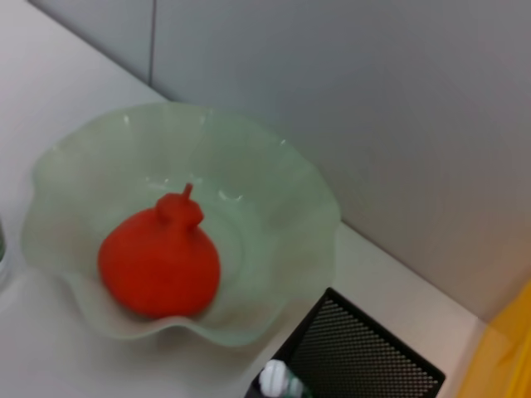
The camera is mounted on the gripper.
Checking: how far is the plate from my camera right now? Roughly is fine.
roughly 42 centimetres

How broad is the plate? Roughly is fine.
roughly 21 centimetres

